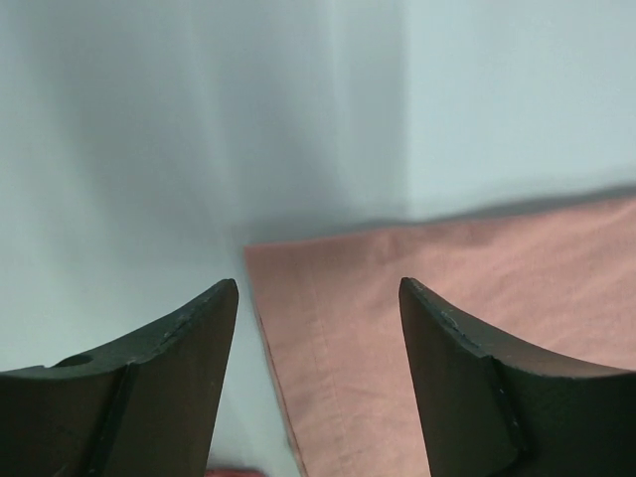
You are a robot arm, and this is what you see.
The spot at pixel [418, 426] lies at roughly 20.6 centimetres from the camera.
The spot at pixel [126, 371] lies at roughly 6.6 centimetres from the camera.
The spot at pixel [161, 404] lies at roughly 7.8 centimetres from the camera.
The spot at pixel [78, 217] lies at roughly 14.8 centimetres from the camera.
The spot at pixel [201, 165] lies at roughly 14.3 centimetres from the camera.
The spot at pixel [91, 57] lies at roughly 12.7 centimetres from the camera.
